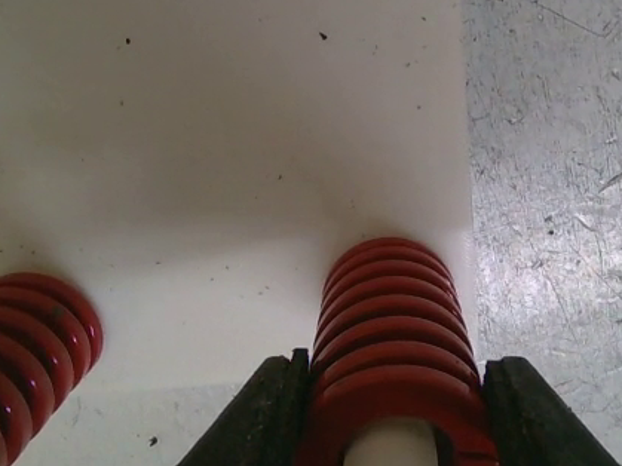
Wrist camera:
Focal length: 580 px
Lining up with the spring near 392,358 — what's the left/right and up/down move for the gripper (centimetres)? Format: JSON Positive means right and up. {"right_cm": -0.2, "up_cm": 1.0}
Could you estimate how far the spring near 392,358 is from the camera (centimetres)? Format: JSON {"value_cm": 8.9}
